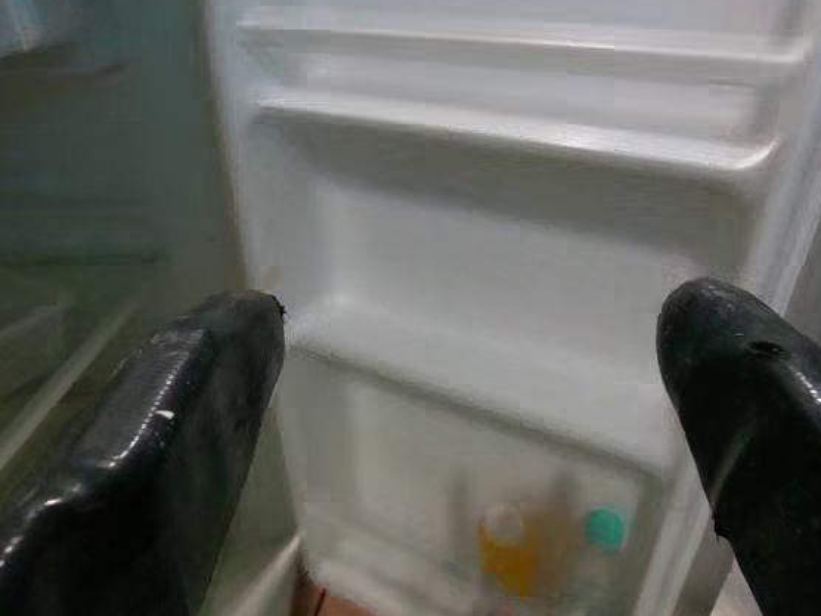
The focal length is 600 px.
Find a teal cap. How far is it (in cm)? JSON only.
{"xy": [603, 531], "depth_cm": 48.4}
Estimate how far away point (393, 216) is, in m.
0.461
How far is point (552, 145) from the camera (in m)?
0.323
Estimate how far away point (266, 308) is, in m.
0.096
